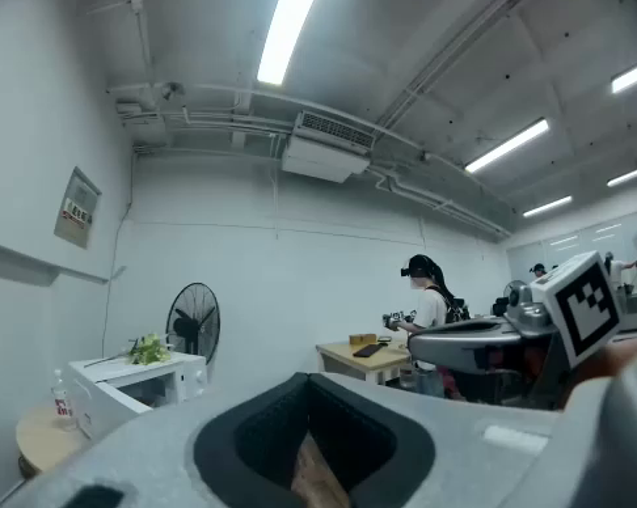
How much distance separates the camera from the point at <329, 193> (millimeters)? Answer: 2787 mm.
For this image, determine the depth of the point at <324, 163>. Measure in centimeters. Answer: 231.8 cm.
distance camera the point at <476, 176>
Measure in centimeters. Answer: 278.4 cm.
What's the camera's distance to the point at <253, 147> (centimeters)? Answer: 241.8 cm.
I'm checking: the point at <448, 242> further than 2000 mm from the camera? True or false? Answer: True.
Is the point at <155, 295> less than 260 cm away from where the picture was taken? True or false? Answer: True.
